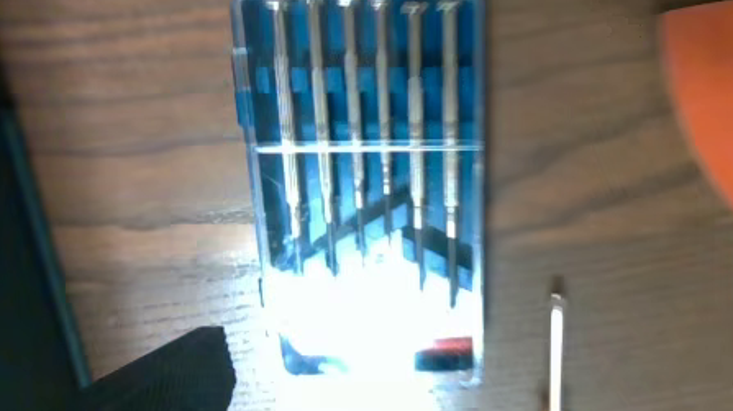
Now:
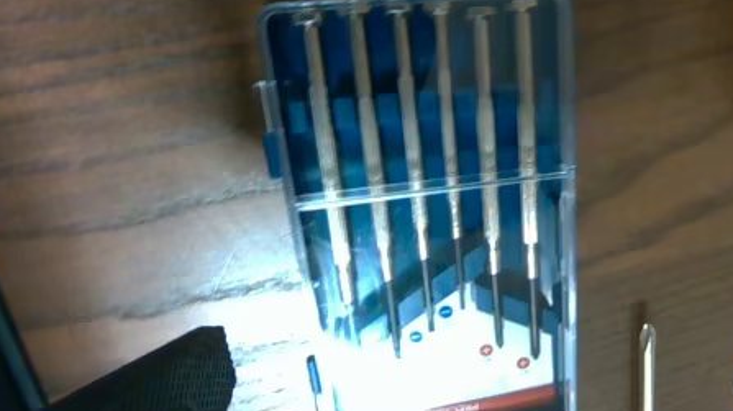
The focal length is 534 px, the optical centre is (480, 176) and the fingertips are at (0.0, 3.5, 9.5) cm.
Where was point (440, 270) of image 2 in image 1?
[371, 218]
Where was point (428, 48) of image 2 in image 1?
[371, 34]
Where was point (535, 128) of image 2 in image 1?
[457, 107]
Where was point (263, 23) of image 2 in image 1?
[237, 4]
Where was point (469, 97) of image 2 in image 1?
[401, 76]
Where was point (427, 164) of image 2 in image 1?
[365, 128]
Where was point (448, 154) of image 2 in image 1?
[382, 121]
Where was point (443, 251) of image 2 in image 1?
[376, 203]
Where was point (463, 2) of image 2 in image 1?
out of view
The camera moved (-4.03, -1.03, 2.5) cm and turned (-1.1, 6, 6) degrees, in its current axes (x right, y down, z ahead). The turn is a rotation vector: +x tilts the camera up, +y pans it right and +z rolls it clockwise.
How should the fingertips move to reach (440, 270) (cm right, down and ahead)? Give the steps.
In image 1: (371, 218)
Lens distortion: small
Corrected for the turn = (371, 218) rotated by (1.1, -6, -6) degrees = (316, 223)
Disparity in x = 316 - 440 = -124 px
Pixels from centre = 316 - 480 = -164 px
Depth = (focal length × move right - pixels from centre × move ahead) / disparity = (534 × (-4.03) - (-164) × 2.5) / (-124) = (-2152.02 - (-410)) / (-124) = -1742.02 / (-124) = 14.0 cm
Right of the camera = (x - centre x) × depth / focal length = (440 - 480) × 14.0 / 534 = -1.0 cm
Down from the camera = (y - centre y) × depth / focal length = (270 - 176) × 14.0 / 534 = 2.5 cm
From the fingertips = (right, down, depth) - fingertips = (-1.0, 2.5, 14.0) - (0.0, 3.5, 9.5) = (-1.0, -1.0, 4.5) cm
Is that point where the fingertips would close? no
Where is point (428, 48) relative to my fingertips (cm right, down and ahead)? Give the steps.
In image 1: (371, 34)
Lens distortion: small
Corrected for the turn = (371, 34) rotated by (1.1, -6, -6) degrees = (295, 34)
Disparity in x = 295 - 428 = -133 px
Pixels from centre = 295 - 480 = -185 px
Depth = (focal length × move right - pixels from centre × move ahead) / disparity = (534 × (-4.03) - (-185) × 2.5) / (-133) = (-2152.02 - (-462.5)) / (-133) = -1689.52 / (-133) = 12.7 cm
Right of the camera = (x - centre x) × depth / focal length = (428 - 480) × 12.7 / 534 = -1.2 cm
Down from the camera = (y - centre y) × depth / focal length = (48 - 176) × 12.7 / 534 = -3.0 cm
From the fingertips = (right, down, depth) - fingertips = (-1.2, -3.0, 12.7) - (0.0, 3.5, 9.5) = (-1.2, -6.5, 3.2) cm
Is that point where the fingertips would close? no
